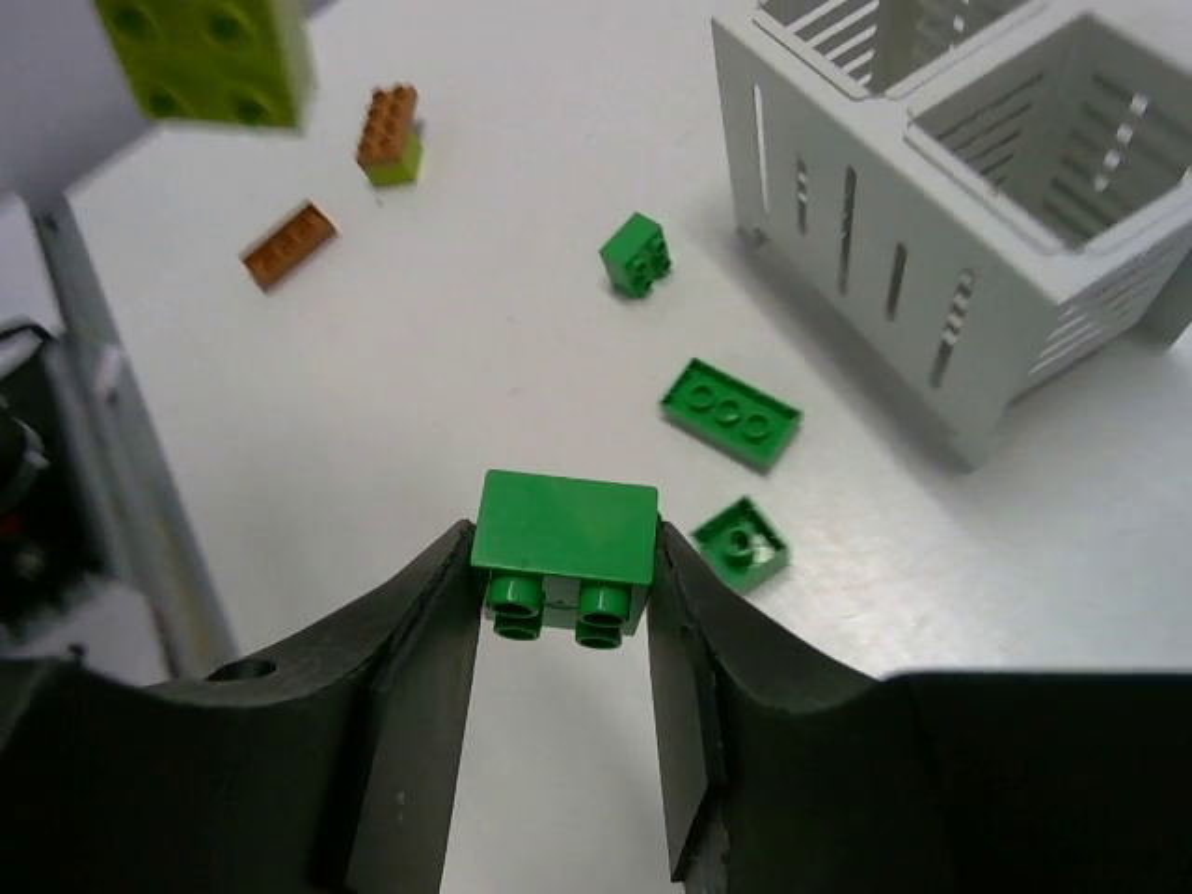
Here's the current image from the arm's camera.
1. I'd like to know the width of the orange-brown brick at 386,157.
Options: 3.7 cm | 1.8 cm
3.7 cm
2. camera to the square green brick at 742,548 distance pls
Options: 52.1 cm | 32.8 cm
32.8 cm
3. From the image, estimate how long the orange-brown brick at 386,157 really is.
Options: 3.4 cm | 6.7 cm
6.7 cm
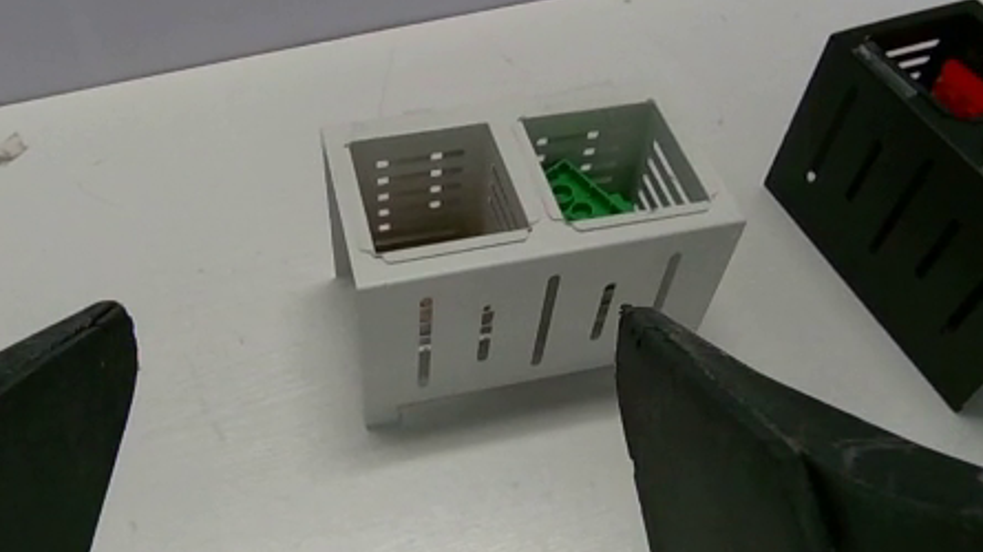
4. I'd like to know the width of the white box at 487,290.
Options: 74.5 cm | 18.8 cm | 37.4 cm | 148.4 cm
18.8 cm
5. camera to the white box at 487,290 distance pls
Options: 18.9 cm | 40.6 cm
40.6 cm
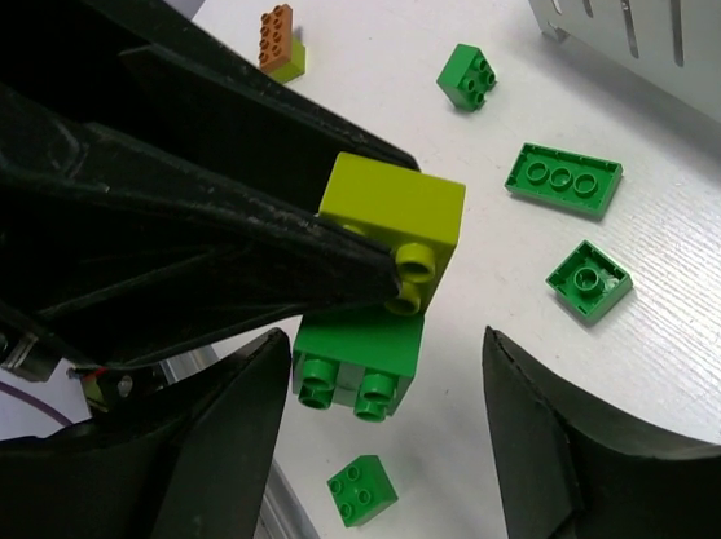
6. I'd like to know the width of the square green brick at 589,281.
Options: 14.0 cm | 3.5 cm | 1.7 cm | 7.0 cm
3.5 cm
7. camera to the yellow-green lego at 408,210 distance pls
Options: 6.0 cm | 3.2 cm | 11.3 cm
11.3 cm
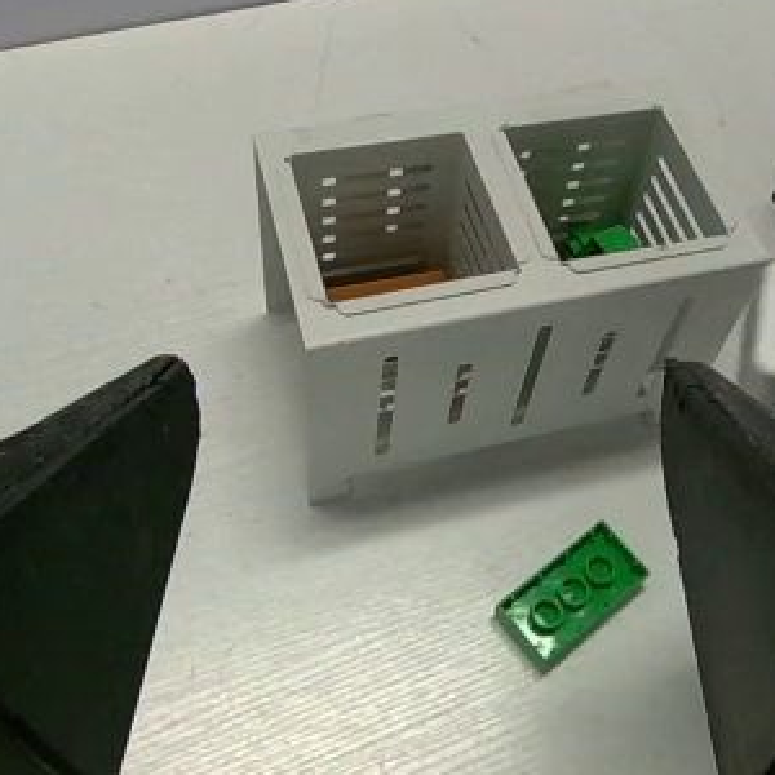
8. I'd like to know the width of the bright green rectangular plastic brick at 592,579.
Options: 2.2 cm | 7.0 cm | 3.2 cm | 4.8 cm
3.2 cm
9. camera to the white box at 536,342 distance pls
Options: 20.7 cm | 40.1 cm | 10.7 cm
40.1 cm
